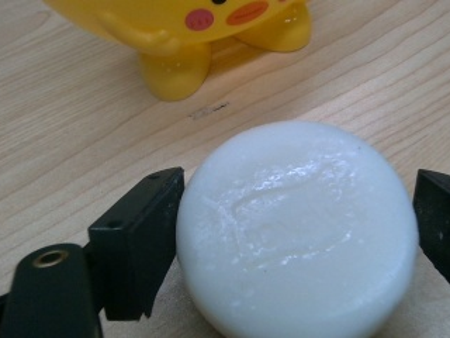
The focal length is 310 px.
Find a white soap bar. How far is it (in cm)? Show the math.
Location: (298, 230)
Edges: (177, 229), (415, 229)
Span in pixels = 415 − 177 = 238 px
Actual span ≈ 5.9 cm
Distance = focal length × actual span ÷ span in pixels = 310 × 5.9 ÷ 238 = 7.7 cm
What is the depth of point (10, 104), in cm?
14.0
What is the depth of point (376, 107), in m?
0.137
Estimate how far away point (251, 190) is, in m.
0.078
